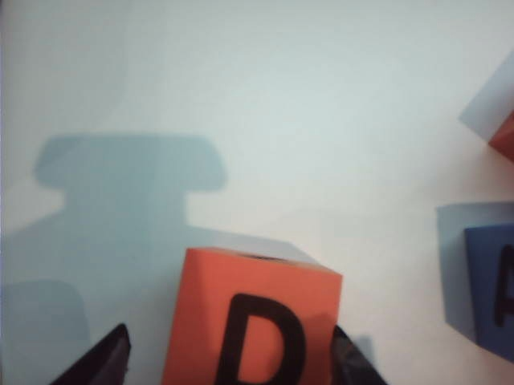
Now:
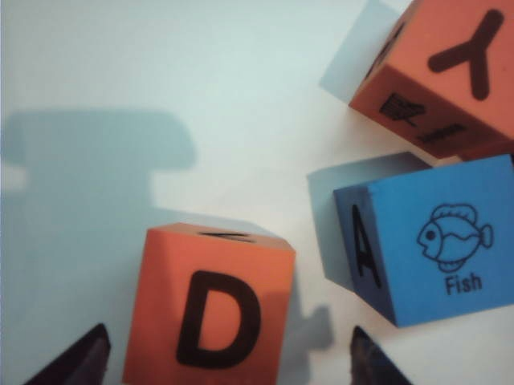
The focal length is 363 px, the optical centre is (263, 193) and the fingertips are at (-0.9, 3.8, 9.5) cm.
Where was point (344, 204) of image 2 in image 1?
[482, 244]
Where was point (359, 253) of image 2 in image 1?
[503, 299]
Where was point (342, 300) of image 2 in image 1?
[460, 349]
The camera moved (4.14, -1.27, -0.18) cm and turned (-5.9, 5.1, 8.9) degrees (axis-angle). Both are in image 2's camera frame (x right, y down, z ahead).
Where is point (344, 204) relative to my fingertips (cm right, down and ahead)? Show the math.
Same point in image 1: (482, 244)
Lens distortion: small
With the camera's turn undone = (482, 244) rotated by (5.9, -5.1, -8.9) degrees = (441, 175)
Disparity in x = 441 - 344 = 97 px
Pixels from centre = 441 - 263 = 178 px
Depth = (focal length * move right - pixels from centre * move ahead) / disparity = (363 * 4.14 - 178 * (-0.18)) / 97 = (1502.82 - (-32.04)) / 97 = 1534.86 / 97 = 15.8 cm
Right of the camera = (x - centre x) * depth / focal length = (344 - 263) * 15.8 / 363 = 3.5 cm
Down from the camera = (y - centre y) * depth / focal length = (204 - 193) * 15.8 / 363 = 0.5 cm
Offset = (right, down, depth) - fingertips = (3.5, 0.5, 15.8) - (-0.9, 3.8, 9.5) = (4.4, -3.3, 6.3) cm
Between the fingers? no
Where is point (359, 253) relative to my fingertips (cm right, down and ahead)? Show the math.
Same point in image 1: (503, 299)
Lens distortion: small
With the camera's turn undone = (503, 299) rotated by (5.9, -5.1, -8.9) degrees = (465, 222)
Disparity in x = 465 - 359 = 106 px
Pixels from centre = 465 - 263 = 202 px
Depth = (focal length * move right - pixels from centre * move ahead) / disparity = (363 * 4.14 - 202 * (-0.18)) / 106 = (1502.82 - (-36.36)) / 106 = 1539.18 / 106 = 14.5 cm
Right of the camera = (x - centre x) * depth / focal length = (359 - 263) * 14.5 / 363 = 3.8 cm
Down from the camera = (y - centre y) * depth / focal length = (253 - 193) * 14.5 / 363 = 2.4 cm
Offset = (right, down, depth) - fingertips = (3.8, 2.4, 14.5) - (-0.9, 3.8, 9.5) = (4.7, -1.4, 5.0) cm
Between the fingers? no
